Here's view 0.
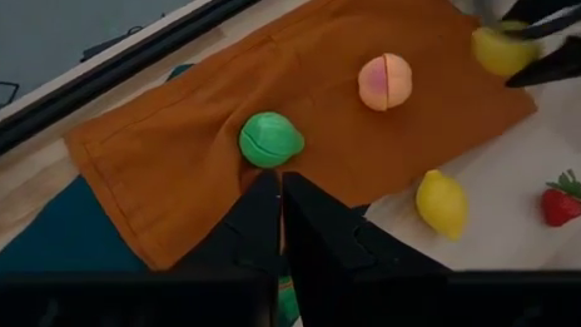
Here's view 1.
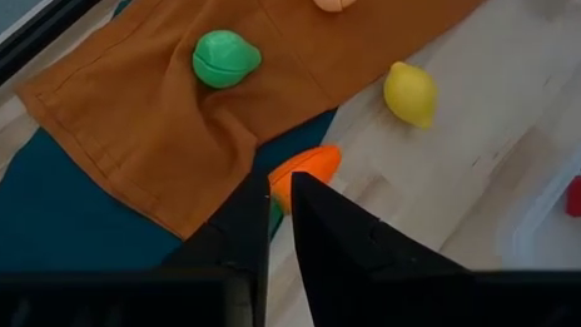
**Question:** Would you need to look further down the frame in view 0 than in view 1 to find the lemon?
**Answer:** yes

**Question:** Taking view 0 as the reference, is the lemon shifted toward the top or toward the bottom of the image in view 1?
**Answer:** toward the top

